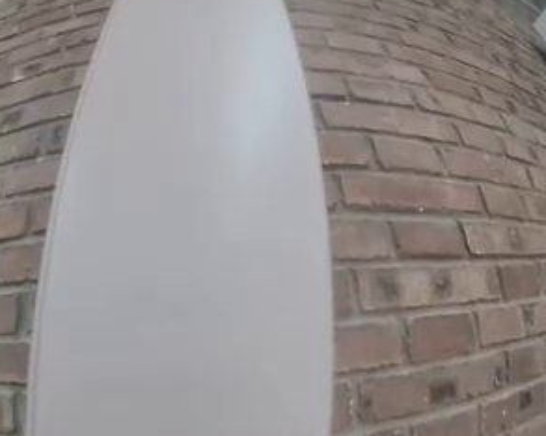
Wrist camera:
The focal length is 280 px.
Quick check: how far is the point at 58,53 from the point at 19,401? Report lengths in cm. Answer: About 53.6 centimeters.
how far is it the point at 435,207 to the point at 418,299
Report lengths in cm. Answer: 12.7 centimeters or so.
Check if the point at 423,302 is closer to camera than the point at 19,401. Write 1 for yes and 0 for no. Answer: 0
